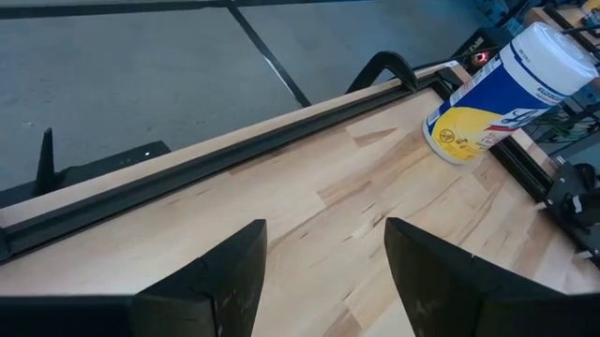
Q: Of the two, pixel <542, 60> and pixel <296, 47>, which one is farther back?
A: pixel <296, 47>
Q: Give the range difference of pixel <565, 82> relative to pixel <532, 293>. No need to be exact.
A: 32 centimeters
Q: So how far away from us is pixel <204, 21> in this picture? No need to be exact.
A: 180 centimeters
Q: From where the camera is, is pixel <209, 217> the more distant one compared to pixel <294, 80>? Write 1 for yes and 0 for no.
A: 0
